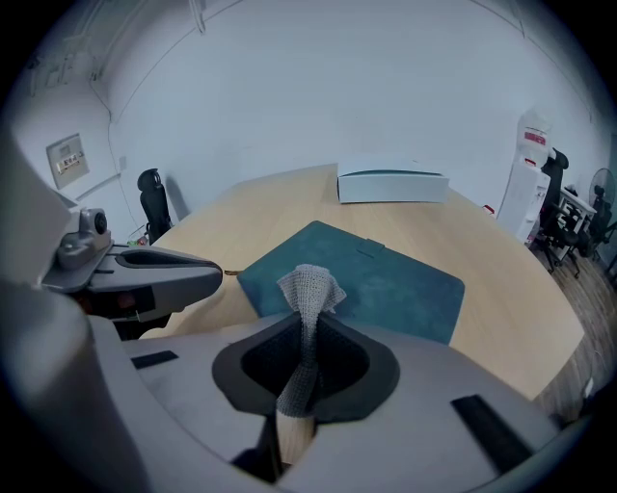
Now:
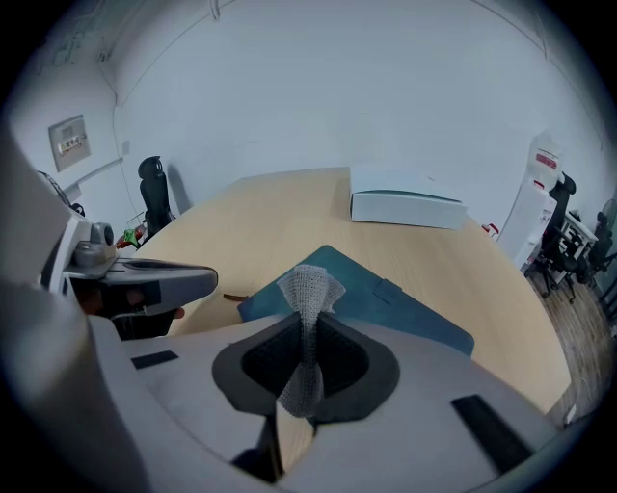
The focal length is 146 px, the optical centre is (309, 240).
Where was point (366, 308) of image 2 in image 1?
[352, 264]
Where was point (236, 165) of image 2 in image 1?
[232, 171]
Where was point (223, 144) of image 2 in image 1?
[218, 152]
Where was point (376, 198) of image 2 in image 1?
[360, 179]
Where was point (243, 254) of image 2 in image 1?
[241, 240]
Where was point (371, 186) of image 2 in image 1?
[355, 169]
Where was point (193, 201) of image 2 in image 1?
[191, 209]
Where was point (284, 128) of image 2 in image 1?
[276, 132]
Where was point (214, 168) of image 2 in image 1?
[211, 176]
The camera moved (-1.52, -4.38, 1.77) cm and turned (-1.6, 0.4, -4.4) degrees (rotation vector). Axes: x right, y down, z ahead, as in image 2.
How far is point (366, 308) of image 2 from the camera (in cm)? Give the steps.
Match in image 1: (352, 264)
Lens distortion: too large to triangulate
Estimated depth ≈ 13.3 cm
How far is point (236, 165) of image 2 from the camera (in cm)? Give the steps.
Match in image 1: (232, 171)
Lens distortion: too large to triangulate
Estimated depth ≈ 93.7 cm
